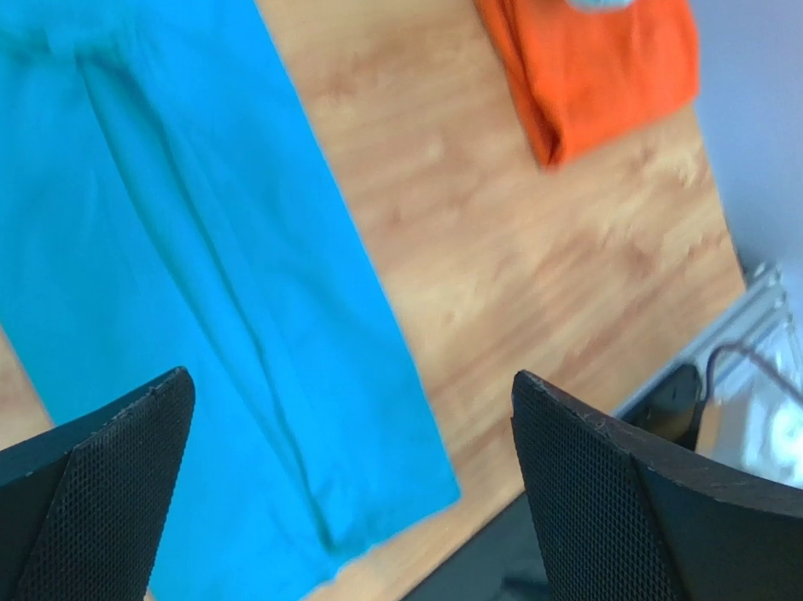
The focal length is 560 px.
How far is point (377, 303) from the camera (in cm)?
41.1
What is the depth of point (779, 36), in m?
0.57
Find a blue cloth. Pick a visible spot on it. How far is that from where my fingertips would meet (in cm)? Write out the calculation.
Where the fingertips would meet: pixel (350, 382), depth ≈ 14.9 cm
Blue cloth: pixel (101, 116), depth ≈ 32.4 cm
Forward = object depth - fingertip depth = 32.4 - 14.9 = 17.5 cm
Right of the fingertips ≈ -14.8 cm
Down from the fingertips ≈ -13.4 cm
Distance = sqrt(forward^2 + right^2 + down^2) = sqrt(17.5^2 + (-14.8)^2 + (-13.4)^2) = 26.5 cm
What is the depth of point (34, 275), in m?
0.31
